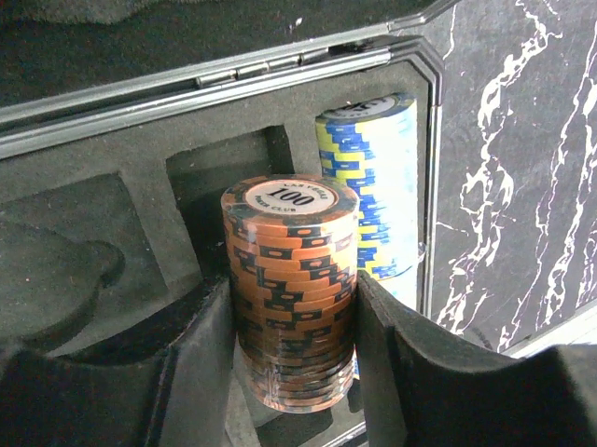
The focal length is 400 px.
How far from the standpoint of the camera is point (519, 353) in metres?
0.42

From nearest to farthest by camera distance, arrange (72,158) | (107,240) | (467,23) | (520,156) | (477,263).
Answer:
(72,158) < (107,240) < (467,23) < (520,156) < (477,263)

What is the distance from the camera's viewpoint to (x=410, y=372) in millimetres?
70

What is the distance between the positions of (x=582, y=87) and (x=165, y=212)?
29.8 centimetres

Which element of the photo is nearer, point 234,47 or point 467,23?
point 234,47

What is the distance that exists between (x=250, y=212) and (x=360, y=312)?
4.7 cm

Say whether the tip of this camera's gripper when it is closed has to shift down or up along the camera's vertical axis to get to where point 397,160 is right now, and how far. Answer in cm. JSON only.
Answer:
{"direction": "up", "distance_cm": 4.1}

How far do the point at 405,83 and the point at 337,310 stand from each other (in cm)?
8.8

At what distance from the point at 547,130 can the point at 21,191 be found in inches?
12.16

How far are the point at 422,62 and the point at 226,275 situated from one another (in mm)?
103

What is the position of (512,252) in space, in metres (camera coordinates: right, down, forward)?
(0.177, 0.024, 0.329)

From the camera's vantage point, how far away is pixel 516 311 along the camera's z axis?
0.38 m

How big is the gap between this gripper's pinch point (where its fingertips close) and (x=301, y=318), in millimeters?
35

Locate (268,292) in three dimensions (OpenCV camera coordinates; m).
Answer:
(-0.008, 0.020, 0.113)

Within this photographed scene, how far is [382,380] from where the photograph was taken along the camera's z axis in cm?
9.2

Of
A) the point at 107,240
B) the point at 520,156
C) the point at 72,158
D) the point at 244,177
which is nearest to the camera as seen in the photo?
the point at 72,158

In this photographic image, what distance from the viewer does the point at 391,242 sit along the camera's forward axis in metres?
0.16

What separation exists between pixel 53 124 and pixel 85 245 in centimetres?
4.9

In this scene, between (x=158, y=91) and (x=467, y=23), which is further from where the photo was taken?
(x=467, y=23)

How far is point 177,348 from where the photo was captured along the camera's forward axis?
0.244 ft

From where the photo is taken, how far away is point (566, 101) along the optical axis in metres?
0.28

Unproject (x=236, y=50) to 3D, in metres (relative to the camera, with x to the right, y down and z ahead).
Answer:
(-0.017, -0.048, 0.112)

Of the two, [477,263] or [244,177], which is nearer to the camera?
[244,177]

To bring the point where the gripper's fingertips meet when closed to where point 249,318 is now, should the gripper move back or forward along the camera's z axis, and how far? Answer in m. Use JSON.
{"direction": "back", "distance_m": 0.028}

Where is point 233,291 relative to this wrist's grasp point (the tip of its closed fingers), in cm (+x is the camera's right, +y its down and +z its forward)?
(-1.9, 0.2, -2.5)

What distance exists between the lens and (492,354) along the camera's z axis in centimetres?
7.1

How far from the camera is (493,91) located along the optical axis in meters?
0.24
